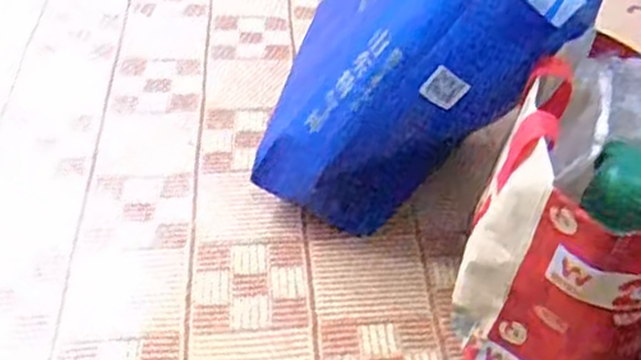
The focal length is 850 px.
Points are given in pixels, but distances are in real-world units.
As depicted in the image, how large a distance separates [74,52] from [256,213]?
35.8cm

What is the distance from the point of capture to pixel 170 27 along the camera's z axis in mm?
1080

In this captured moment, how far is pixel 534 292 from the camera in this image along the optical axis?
0.61m

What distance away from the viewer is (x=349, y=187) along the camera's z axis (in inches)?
30.97

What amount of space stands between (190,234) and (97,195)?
4.32 inches

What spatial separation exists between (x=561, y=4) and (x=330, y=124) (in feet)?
0.73

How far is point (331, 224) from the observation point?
814 mm

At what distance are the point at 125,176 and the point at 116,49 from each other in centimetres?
22.3

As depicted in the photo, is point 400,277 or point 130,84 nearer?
point 400,277

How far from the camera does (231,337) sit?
71.9 centimetres

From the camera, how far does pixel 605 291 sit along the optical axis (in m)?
0.57

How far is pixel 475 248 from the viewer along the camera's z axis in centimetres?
65.3

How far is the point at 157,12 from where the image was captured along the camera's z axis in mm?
1095

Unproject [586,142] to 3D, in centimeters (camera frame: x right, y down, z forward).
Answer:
(20.3, -2.9, 63.5)

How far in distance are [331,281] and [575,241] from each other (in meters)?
0.27

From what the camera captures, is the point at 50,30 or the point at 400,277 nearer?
the point at 400,277

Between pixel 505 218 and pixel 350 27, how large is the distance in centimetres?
27.5

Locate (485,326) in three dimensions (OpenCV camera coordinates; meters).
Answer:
(0.131, 0.116, 0.669)

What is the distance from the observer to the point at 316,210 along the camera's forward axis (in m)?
0.81

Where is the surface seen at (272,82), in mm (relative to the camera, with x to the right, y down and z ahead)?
(-55, -115, 1006)
